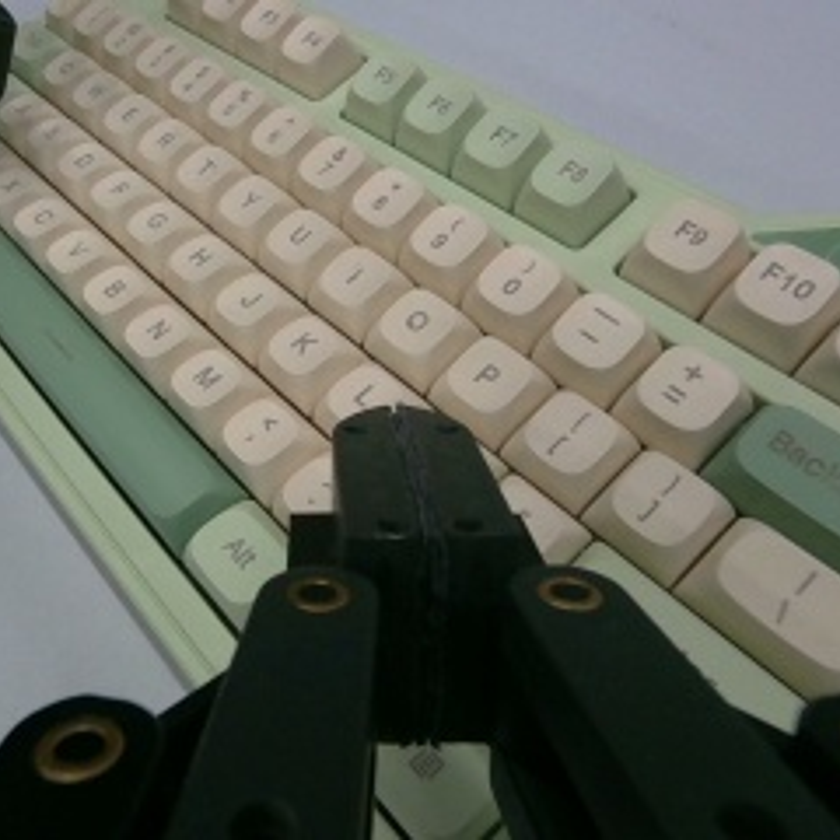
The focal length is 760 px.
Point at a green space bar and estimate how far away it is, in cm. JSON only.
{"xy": [166, 470], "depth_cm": 14.9}
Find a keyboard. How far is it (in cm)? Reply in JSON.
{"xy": [253, 236], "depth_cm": 17.8}
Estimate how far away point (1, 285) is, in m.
0.188
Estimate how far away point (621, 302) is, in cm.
14.1
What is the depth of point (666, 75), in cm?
22.5
